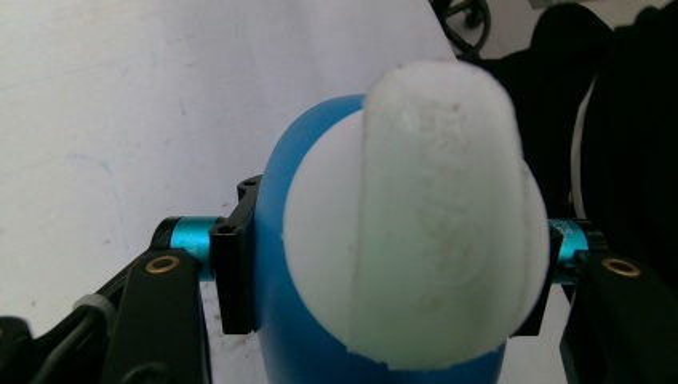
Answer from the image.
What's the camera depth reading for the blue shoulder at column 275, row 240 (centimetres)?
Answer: 7.9 cm.
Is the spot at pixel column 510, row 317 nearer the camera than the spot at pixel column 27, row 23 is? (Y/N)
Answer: Y.
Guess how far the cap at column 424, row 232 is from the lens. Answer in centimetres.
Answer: 5.8 cm.
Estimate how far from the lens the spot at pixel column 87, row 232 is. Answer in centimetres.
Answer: 25.4 cm.
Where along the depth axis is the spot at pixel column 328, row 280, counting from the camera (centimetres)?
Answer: 6.4 cm.
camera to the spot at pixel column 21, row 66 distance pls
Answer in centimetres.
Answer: 28.1 cm.
